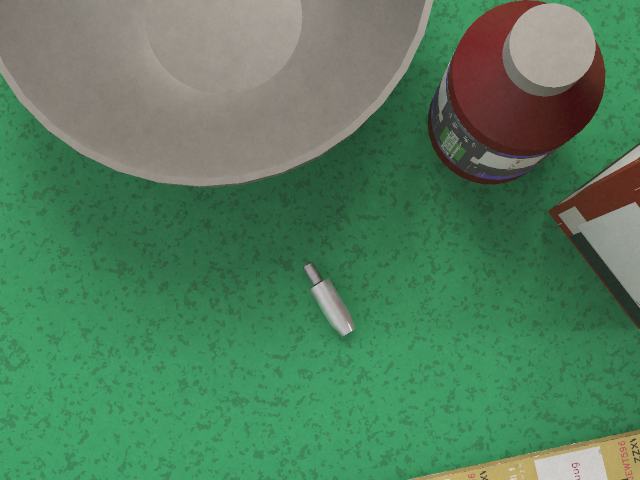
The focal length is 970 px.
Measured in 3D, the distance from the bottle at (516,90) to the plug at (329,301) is 14.1 cm.
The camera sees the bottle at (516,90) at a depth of 35.2 cm.
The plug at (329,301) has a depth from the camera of 44.4 cm.
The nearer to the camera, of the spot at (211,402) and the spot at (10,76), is the spot at (10,76).
